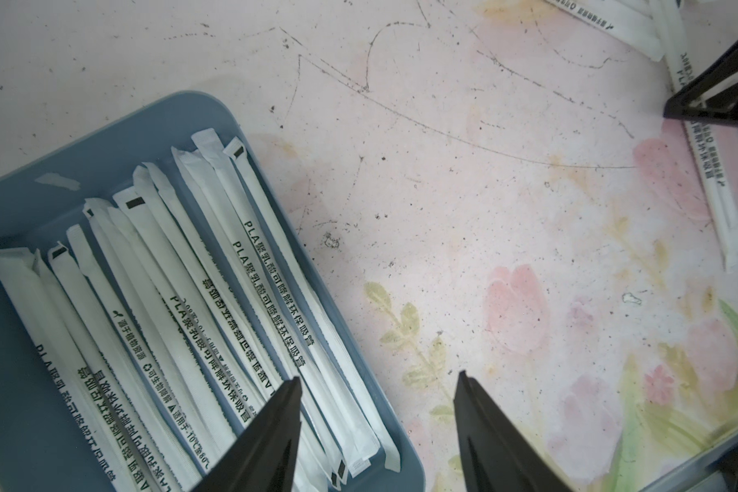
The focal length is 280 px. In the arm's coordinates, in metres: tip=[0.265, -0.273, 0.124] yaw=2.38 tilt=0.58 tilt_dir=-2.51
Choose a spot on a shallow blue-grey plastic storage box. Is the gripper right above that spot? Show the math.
Shallow blue-grey plastic storage box: pixel (132, 144)
Going straight down, the gripper lands at: (364, 330)
Offset right in the picture ≈ -0.142 m
Offset up in the picture ≈ 0.113 m
Picture right, in the arm's axes = (cos(yaw), sin(yaw)) = (cos(2.38), sin(2.38)) = (-0.724, 0.690)
Picture up, in the arm's axes = (-sin(yaw), cos(yaw)) = (-0.690, -0.724)
Move = offset right · picture right + offset up · picture up = -0.142 · (-0.724, 0.690) + 0.113 · (-0.690, -0.724) = (0.025, -0.180) m
New position = tip + move = (0.265, -0.273) + (0.025, -0.180) = (0.290, -0.453) m
Length of the move = √(0.025² + (-0.180)²) = 0.182 m
Lined up (within 0.02 m)? 0.182 ≥ 0.02, so no
